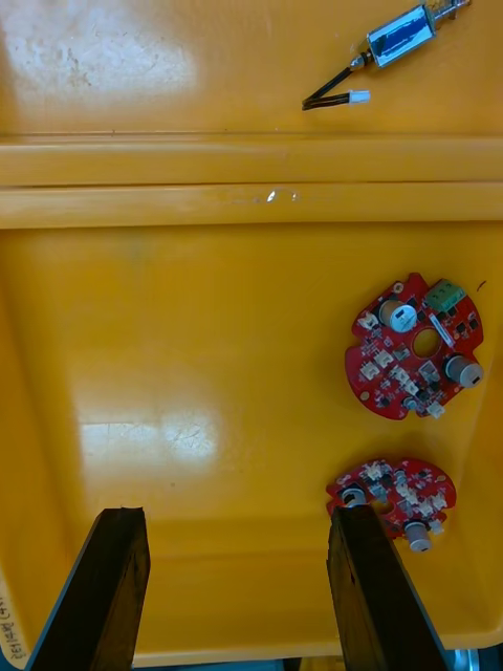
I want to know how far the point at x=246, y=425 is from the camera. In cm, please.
27.8 centimetres
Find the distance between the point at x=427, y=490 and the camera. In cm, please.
29.2 centimetres
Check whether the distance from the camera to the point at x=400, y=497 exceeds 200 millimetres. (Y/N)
Y
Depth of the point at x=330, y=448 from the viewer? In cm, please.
28.9 centimetres
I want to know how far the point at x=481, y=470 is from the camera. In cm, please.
28.7 centimetres
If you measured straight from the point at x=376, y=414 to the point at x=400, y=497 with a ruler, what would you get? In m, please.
0.069 metres
